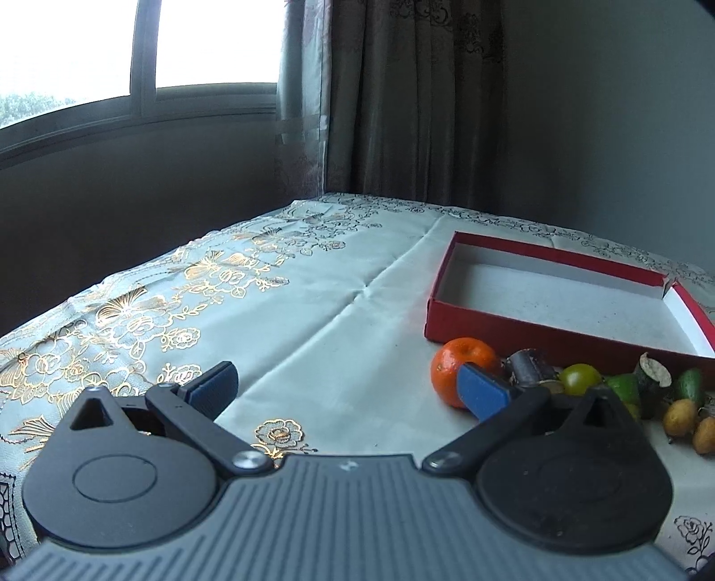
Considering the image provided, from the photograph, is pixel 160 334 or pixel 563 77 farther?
pixel 563 77

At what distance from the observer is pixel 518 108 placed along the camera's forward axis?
3.582ft

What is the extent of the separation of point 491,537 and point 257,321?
25.3cm

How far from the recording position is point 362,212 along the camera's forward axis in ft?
1.898

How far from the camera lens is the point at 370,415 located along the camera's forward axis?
0.183 meters

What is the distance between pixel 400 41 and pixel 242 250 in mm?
765

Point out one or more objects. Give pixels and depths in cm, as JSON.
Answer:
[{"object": "red box", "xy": [536, 331], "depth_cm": 20.8}]

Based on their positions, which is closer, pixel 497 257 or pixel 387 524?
pixel 387 524

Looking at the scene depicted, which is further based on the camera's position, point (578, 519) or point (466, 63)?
point (466, 63)

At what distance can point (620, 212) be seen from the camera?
34.83 inches

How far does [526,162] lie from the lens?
114.4 centimetres

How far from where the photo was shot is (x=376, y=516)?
1.81 inches

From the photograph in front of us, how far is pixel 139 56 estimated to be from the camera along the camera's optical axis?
0.567 m

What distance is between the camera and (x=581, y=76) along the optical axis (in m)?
0.833

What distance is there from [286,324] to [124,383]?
13.9 centimetres

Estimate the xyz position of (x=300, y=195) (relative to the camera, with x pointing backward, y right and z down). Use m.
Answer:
(-0.824, -0.122, -0.226)

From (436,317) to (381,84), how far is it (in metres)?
0.715

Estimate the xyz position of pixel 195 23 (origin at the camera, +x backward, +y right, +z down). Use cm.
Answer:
(-61.7, -41.0, -69.6)
